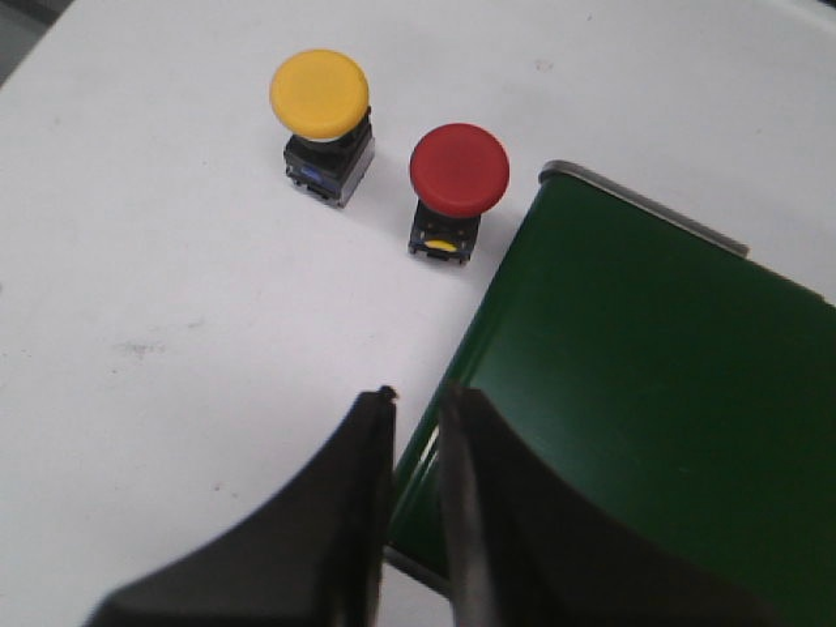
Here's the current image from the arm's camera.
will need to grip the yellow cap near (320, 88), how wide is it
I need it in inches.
Approximately 1.5in.
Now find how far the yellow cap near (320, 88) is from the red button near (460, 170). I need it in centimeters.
Approximately 6.4cm.
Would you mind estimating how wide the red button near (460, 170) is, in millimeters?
Approximately 38mm.
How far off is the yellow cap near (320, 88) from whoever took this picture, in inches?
Approximately 9.9in.
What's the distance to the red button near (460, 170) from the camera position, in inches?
Approximately 9.6in.
